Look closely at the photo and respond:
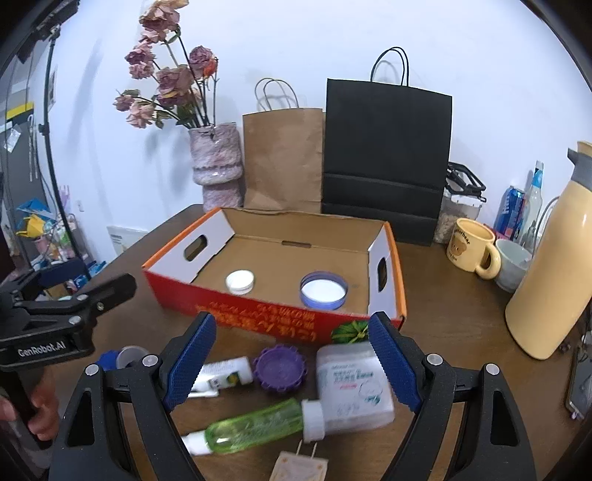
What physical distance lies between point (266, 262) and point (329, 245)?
123 millimetres

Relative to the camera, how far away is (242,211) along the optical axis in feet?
1.435

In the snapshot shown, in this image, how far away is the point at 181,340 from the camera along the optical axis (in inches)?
3.21

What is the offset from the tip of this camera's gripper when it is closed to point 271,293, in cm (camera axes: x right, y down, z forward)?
(-3.2, 2.6, 19.8)

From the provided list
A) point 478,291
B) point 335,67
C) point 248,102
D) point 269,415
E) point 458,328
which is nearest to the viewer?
point 269,415

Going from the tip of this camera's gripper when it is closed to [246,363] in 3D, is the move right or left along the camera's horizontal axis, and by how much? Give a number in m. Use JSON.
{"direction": "left", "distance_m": 0.047}

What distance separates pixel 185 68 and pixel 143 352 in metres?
0.494

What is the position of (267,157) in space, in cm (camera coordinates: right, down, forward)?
(-5.9, -21.9, 50.2)

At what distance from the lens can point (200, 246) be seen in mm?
381

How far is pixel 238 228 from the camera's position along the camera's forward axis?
460 mm

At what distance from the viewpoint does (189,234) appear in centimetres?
35.7

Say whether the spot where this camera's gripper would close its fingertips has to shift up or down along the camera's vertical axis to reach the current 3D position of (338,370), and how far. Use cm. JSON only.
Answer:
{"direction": "down", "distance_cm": 6.8}

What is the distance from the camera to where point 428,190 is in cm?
38.2

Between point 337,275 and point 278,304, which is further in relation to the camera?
point 337,275

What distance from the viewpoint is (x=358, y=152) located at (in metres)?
0.396

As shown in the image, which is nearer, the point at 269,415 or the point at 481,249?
the point at 269,415

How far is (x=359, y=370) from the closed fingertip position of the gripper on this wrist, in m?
0.102

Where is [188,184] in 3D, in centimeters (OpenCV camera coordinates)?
(-34.3, -22.0, 67.4)

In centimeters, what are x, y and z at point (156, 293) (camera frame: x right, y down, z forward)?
(-19.8, 6.2, 28.3)

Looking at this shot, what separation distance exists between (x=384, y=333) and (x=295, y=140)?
1.525 feet

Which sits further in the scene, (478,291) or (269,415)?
(478,291)

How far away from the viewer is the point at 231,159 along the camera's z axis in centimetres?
50.1

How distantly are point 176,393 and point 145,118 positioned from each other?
0.558 meters

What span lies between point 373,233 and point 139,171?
2.826 feet

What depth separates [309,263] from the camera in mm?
388

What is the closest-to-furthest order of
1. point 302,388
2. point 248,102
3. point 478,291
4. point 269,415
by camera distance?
point 269,415 → point 302,388 → point 478,291 → point 248,102

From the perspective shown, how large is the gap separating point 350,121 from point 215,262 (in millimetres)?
365
